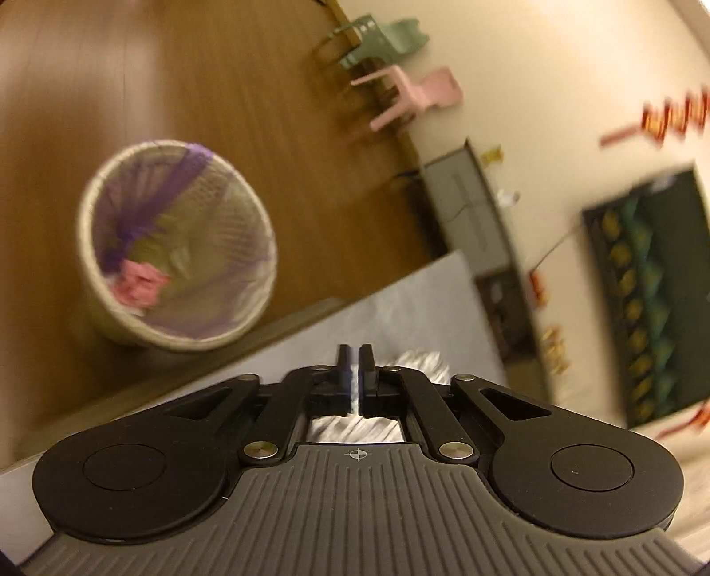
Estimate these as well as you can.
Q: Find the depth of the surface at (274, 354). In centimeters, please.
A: Approx. 18.9cm
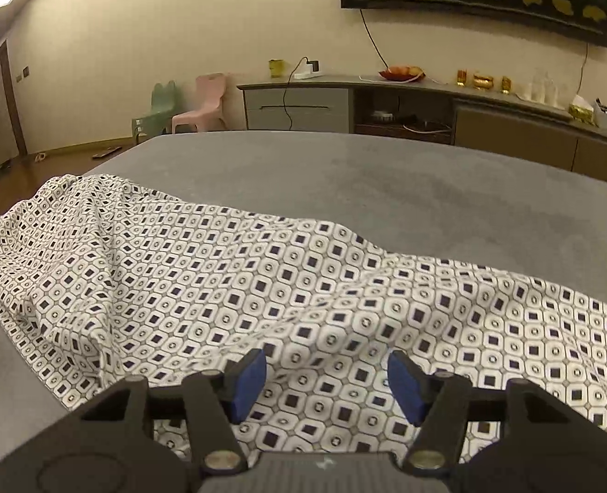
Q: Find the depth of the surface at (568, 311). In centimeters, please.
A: Approx. 20.7cm
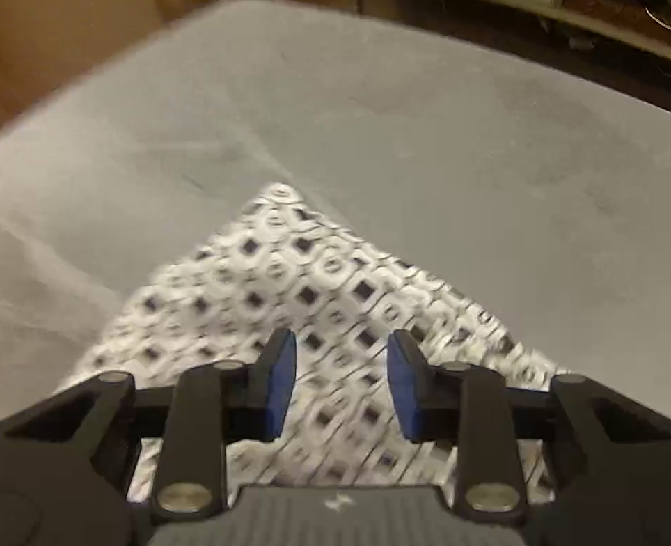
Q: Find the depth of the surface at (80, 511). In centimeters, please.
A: Approx. 5.4cm
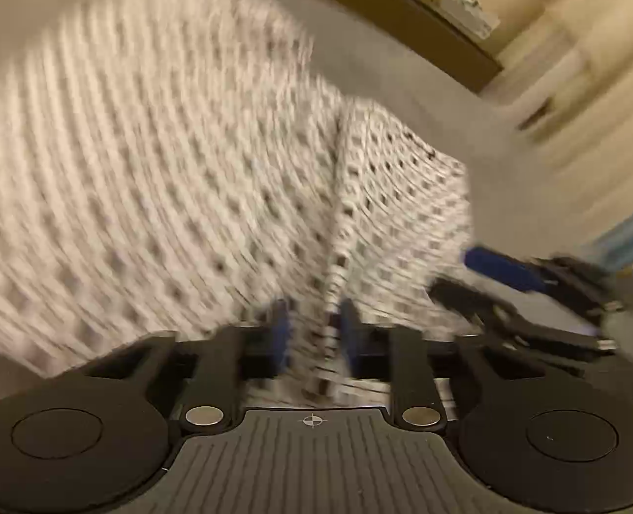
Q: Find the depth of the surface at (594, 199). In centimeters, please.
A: Approx. 145.4cm
